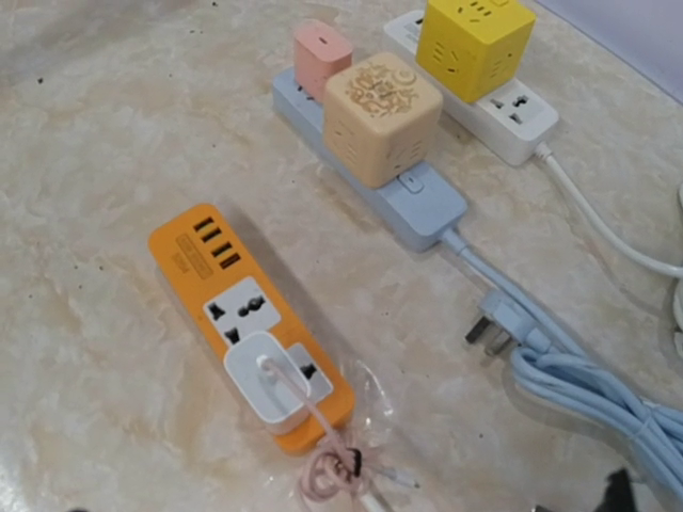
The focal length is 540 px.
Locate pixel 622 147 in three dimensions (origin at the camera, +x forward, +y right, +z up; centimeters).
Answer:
(42.3, 24.2, 9.2)

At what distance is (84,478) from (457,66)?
0.361 metres

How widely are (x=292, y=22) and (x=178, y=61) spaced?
0.110 metres

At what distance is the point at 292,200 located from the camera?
1.245ft

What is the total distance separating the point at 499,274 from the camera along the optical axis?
1.114 ft

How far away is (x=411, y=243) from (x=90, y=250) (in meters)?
0.217

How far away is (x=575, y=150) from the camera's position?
0.417m

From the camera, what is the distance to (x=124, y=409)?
30.5 cm

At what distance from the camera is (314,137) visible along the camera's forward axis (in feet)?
1.274

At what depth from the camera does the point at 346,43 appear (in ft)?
1.180

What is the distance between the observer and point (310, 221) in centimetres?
37.2

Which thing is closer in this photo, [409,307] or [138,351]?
[138,351]

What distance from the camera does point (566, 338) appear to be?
1.011 ft

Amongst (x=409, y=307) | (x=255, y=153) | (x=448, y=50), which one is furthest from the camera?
(x=255, y=153)

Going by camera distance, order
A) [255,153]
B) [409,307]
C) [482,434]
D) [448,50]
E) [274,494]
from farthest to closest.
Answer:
[255,153], [448,50], [409,307], [482,434], [274,494]

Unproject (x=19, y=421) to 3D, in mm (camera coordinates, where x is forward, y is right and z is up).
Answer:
(295, -192, -101)

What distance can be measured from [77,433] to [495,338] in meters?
0.260

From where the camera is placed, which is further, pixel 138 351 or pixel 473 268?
pixel 473 268

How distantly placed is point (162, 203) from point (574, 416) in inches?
12.16

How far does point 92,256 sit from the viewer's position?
35.0cm

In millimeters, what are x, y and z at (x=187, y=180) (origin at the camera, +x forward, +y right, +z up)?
(383, -107, 55)

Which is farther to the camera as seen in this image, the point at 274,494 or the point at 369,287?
the point at 369,287

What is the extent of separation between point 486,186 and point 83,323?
11.66 inches
